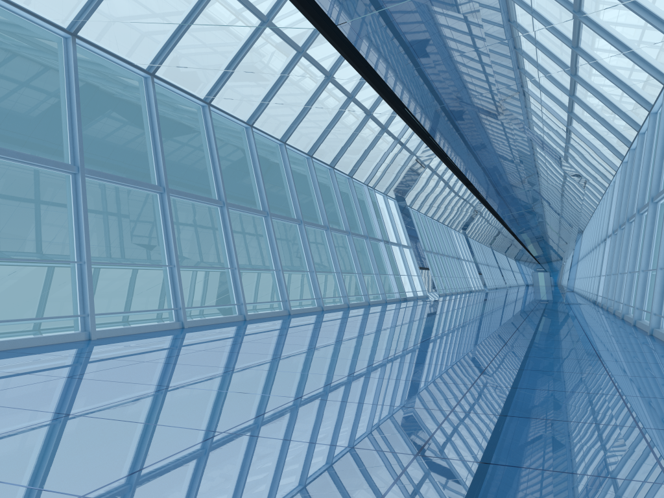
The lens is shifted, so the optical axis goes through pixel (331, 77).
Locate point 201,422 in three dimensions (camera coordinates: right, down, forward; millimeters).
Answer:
(-714, 1893, 3017)

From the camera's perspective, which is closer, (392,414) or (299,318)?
(392,414)

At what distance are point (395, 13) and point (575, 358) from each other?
411 cm

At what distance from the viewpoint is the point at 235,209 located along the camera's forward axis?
11947mm

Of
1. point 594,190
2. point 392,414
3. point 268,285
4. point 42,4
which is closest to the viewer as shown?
point 392,414

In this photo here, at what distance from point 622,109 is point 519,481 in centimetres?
1151

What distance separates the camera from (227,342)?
22.5 feet

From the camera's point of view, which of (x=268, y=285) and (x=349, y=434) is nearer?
(x=349, y=434)

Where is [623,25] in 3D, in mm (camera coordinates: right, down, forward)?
(4234, -760, 7976)

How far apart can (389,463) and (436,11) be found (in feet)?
16.4

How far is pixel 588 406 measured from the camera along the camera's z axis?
349cm

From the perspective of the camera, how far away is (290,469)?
2.29 meters

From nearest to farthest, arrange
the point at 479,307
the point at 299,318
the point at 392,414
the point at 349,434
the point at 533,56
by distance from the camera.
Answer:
the point at 349,434, the point at 392,414, the point at 533,56, the point at 299,318, the point at 479,307

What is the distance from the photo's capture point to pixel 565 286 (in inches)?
1428

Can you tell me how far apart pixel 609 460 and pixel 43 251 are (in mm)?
51892

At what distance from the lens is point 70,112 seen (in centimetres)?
842

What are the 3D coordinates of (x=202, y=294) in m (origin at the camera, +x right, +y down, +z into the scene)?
(-8.73, 14.58, 37.04)

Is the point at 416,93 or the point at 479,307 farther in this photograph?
the point at 479,307

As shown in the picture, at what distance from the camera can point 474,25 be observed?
23.4 ft

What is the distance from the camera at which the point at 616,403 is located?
3565 millimetres

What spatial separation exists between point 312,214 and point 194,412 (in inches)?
1305

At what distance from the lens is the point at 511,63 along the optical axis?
8565 mm

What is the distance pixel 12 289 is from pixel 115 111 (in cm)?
1653
